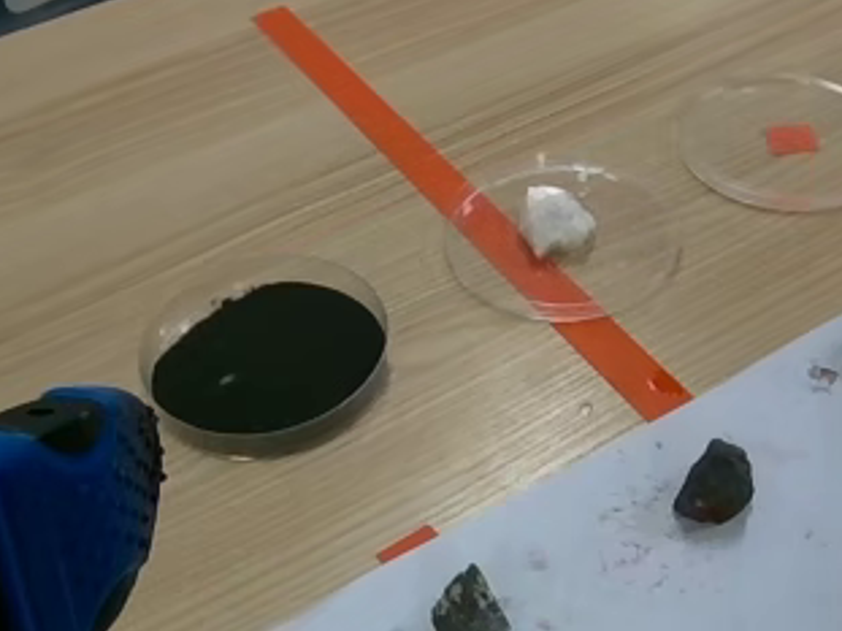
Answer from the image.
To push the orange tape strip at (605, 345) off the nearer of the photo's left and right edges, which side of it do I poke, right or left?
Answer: left
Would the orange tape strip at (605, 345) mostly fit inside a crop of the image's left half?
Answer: no
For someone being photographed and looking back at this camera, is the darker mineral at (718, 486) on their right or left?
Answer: left
